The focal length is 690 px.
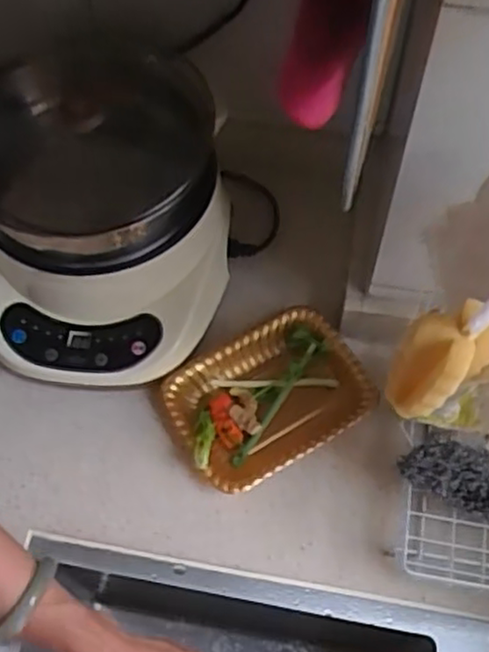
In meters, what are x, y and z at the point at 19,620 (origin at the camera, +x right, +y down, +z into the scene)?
(-0.154, 0.202, 0.466)

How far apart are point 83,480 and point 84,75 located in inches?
16.18

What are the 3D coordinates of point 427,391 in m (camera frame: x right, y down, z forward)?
(0.103, 0.037, 0.385)

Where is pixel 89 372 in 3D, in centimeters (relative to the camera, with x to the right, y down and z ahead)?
(-15.2, 4.6, 67.8)

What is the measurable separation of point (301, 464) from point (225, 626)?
0.238m

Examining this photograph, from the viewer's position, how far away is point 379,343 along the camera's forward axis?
726 mm

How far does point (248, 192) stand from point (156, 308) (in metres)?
0.213

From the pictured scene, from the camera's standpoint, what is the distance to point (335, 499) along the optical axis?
654mm

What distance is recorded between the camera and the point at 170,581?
624mm

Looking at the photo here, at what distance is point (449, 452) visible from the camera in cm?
58.1

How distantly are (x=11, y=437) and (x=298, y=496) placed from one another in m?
0.293

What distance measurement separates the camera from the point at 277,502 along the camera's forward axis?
65.3 cm

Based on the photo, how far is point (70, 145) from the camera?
0.746 m

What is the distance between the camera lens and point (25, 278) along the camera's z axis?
695mm

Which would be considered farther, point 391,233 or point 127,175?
point 127,175

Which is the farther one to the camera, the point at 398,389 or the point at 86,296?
the point at 86,296

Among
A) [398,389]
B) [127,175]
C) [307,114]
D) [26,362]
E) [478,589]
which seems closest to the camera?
[398,389]

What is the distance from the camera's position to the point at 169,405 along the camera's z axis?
678 mm

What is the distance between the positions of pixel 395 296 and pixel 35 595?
16.52 inches

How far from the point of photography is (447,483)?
571mm

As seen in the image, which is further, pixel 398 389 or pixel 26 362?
pixel 26 362

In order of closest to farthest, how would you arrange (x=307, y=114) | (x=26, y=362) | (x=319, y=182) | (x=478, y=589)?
1. (x=307, y=114)
2. (x=478, y=589)
3. (x=26, y=362)
4. (x=319, y=182)

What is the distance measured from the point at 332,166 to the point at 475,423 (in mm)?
380
